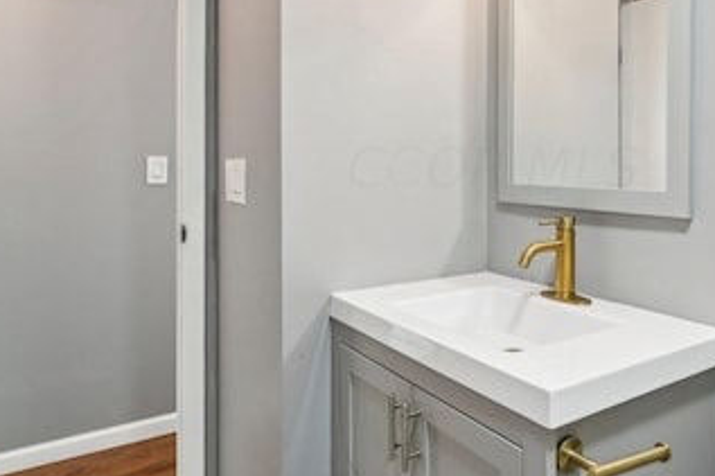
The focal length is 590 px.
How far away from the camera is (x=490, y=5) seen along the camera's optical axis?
155 cm

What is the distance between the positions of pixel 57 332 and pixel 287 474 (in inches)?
61.9

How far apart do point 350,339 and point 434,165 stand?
494 millimetres

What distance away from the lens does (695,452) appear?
99cm

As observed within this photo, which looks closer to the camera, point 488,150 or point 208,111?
point 488,150

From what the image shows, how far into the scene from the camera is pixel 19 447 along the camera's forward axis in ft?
8.96

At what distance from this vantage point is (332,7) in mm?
1401

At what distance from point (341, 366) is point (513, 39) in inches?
36.7

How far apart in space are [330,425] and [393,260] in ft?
1.36

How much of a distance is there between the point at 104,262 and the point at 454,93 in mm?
1809

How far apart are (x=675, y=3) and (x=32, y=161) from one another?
2444 mm

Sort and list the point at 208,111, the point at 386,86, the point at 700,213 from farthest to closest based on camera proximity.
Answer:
1. the point at 208,111
2. the point at 386,86
3. the point at 700,213

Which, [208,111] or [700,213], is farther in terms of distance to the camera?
[208,111]

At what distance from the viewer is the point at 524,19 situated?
144cm

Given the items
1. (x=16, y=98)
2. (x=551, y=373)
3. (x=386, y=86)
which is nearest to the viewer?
(x=551, y=373)

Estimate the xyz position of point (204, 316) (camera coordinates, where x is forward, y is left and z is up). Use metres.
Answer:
(2.02, 0.44, -0.23)

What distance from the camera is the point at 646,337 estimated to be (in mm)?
991

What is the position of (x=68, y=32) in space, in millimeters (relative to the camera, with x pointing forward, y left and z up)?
(2588, 1109, 840)

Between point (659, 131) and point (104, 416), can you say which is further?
point (104, 416)

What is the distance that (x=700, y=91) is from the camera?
3.29ft

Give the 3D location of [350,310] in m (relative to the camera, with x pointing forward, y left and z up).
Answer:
(1.37, 0.00, -0.15)

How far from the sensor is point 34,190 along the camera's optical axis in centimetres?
263

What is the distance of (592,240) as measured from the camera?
1300 mm
